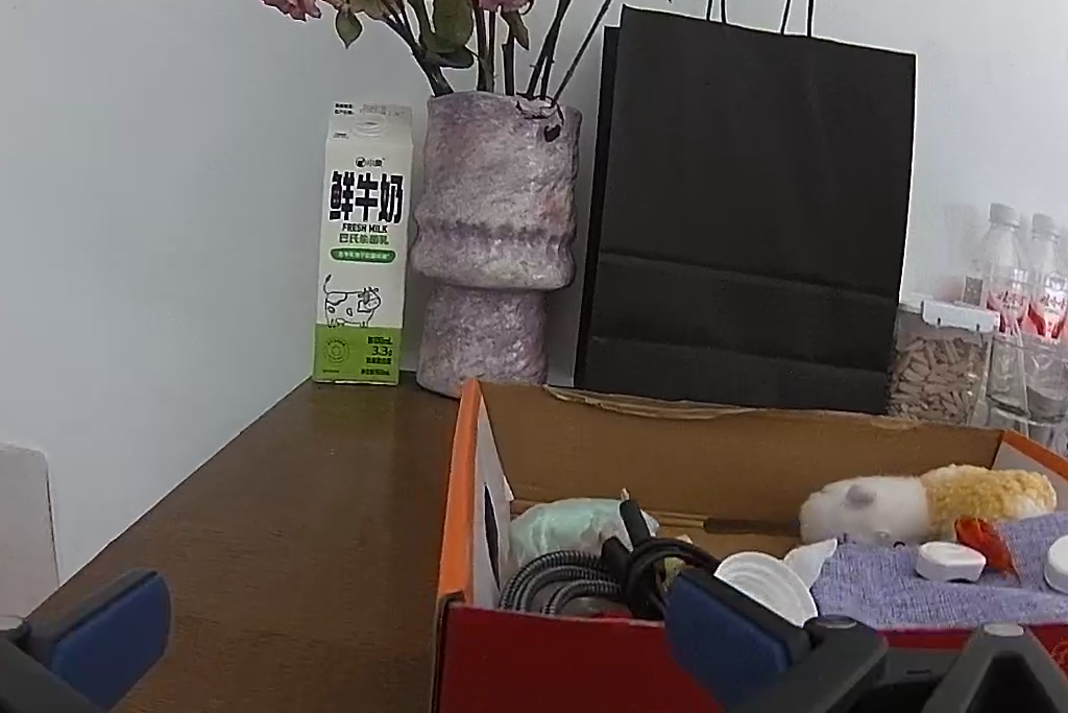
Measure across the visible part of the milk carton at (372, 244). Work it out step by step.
Physical size ≈ 7.0 cm
Edge pixels: (322, 241), (408, 247)
Size in the image = √((408 - 322)² + (247 - 241)²) = 86 px
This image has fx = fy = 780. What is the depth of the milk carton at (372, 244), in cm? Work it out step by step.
Depth = focal length × physical size / size in the image = 780 × 7.0 / 86 = 63.5 cm
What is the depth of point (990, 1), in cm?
55.3
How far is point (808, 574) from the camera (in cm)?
24.5
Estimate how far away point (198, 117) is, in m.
0.72
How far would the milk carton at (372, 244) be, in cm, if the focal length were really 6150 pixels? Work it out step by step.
Depth = focal length × physical size / size in the image = 6150 × 7.0 / 86 = 500.6 cm
